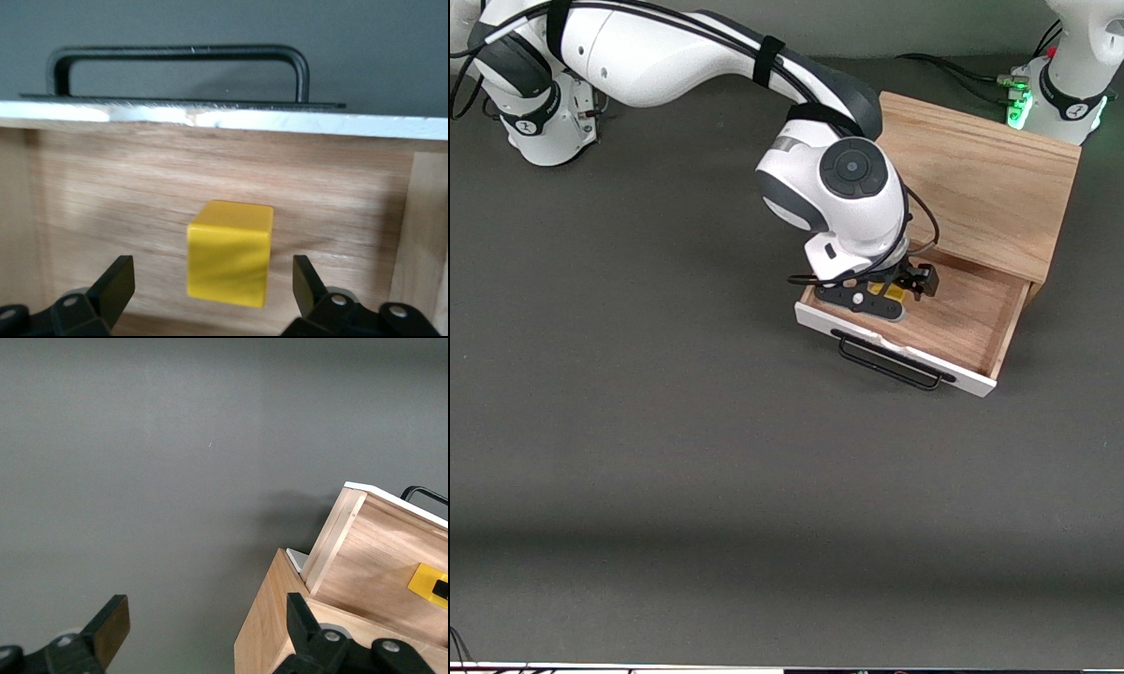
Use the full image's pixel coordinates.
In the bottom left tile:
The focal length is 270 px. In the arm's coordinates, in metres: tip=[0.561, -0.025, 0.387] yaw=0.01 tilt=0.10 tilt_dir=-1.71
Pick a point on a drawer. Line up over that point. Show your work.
Drawer: pixel (378, 561)
Where the gripper would land: (224, 503)
Offset right in the image ≈ 0.261 m
Offset up in the image ≈ -0.085 m
Image right, in the arm's axes = (cos(yaw), sin(yaw)) = (cos(0.01), sin(0.01)) = (1.000, 0.010)
Image up, in the arm's axes = (-sin(yaw), cos(yaw)) = (-0.010, 1.000)
Move = offset right * image right + offset up * image up = 0.261 * (1.000, 0.010) + (-0.085) * (-0.010, 1.000) = (0.262, -0.082) m
Goal = tip + move = (0.561, -0.025) + (0.262, -0.082) = (0.823, -0.107) m
Distance to move = sqrt(0.262^2 + (-0.082)^2) = 0.275 m
Lined up before the move (within 0.02 m)? 0.275 >= 0.02, so no
